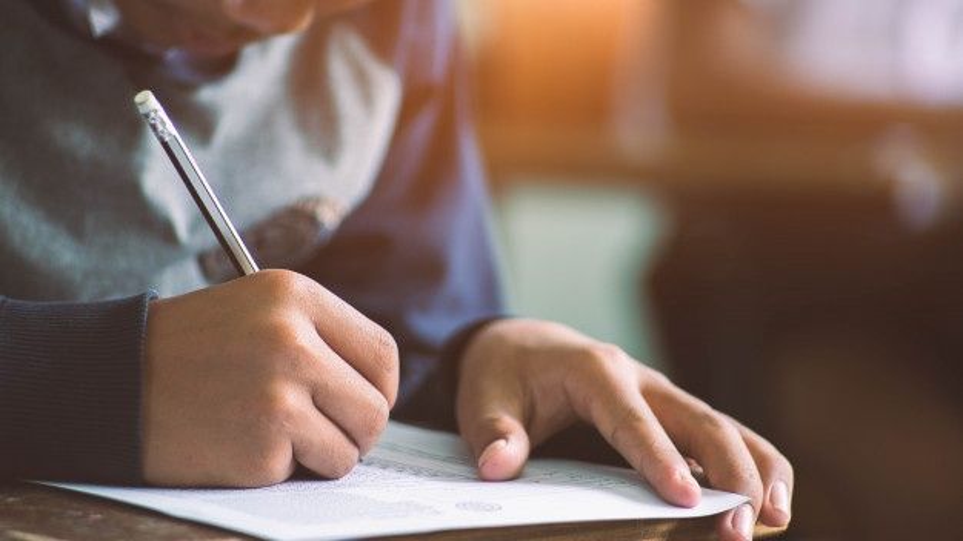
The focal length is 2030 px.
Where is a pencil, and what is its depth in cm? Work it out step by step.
Pixel: (196, 182)
Endpoints: (140, 92), (251, 272)
Apparent size = sqrt((251 - 140)^2 + (272 - 92)^2) = 211 px
Physical size: about 8.0 cm
Depth = focal length * physical size / apparent size = 2030 * 8.0 / 211 = 77.0 cm
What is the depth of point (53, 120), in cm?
88.2
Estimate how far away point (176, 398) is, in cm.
72.7
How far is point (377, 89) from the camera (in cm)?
103.6
